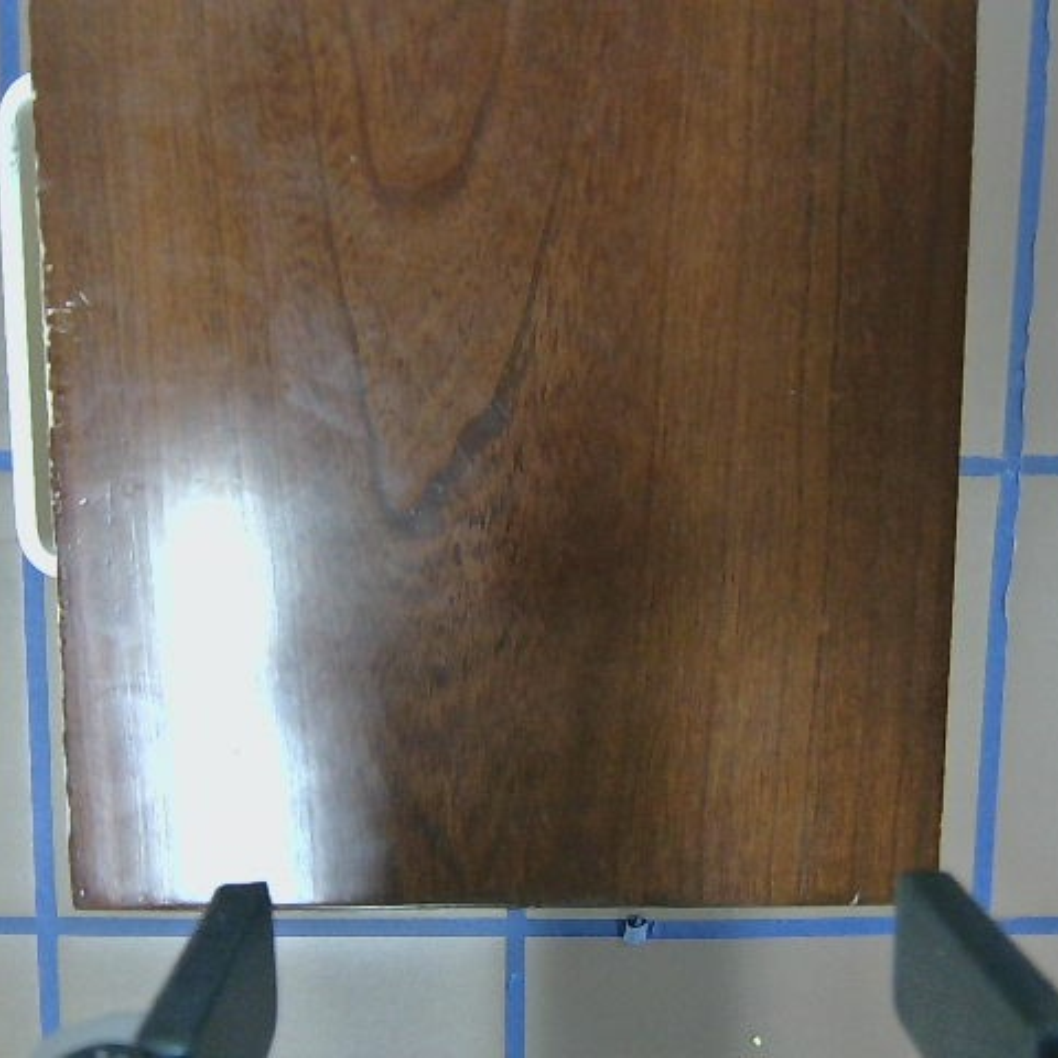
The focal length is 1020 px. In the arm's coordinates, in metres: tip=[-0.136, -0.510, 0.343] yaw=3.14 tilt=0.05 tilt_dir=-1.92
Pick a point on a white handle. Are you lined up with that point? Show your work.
White handle: at (18, 285)
Going straight down, the gripper lands at: (536, 701)
Error right in the image ≈ -0.166 m
Error up in the image ≈ 0.132 m
Image right, in the arm's axes = (cos(yaw), sin(yaw)) = (cos(3.14), sin(3.14)) = (-1.000, 0.002)
Image up, in the arm's axes = (-sin(yaw), cos(yaw)) = (-0.002, -1.000)
Move = error right * image right + error up * image up = -0.166 * (-1.000, 0.002) + 0.132 * (-0.002, -1.000) = (0.166, -0.132) m
Goal = tip + move = (-0.136, -0.510) + (0.166, -0.132) = (0.030, -0.642) m
Distance to move = sqrt(0.166^2 + (-0.132)^2) = 0.212 m
Lined up (within 0.02 m)? 0.212 >= 0.02, so no
